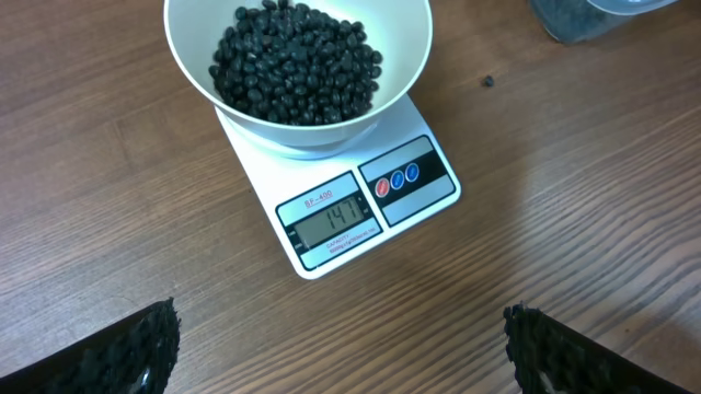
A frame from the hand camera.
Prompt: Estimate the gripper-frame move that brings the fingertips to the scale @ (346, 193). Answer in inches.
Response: left 0.2, down 1.9, forward 7.2

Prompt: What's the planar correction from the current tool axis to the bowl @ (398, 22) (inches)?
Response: right 1.4, up 2.9

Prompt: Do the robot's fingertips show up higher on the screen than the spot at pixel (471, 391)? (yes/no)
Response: Yes

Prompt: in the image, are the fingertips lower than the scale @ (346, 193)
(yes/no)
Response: Yes

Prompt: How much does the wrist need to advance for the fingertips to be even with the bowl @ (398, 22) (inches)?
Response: 8.9

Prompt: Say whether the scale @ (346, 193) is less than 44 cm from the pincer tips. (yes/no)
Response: Yes

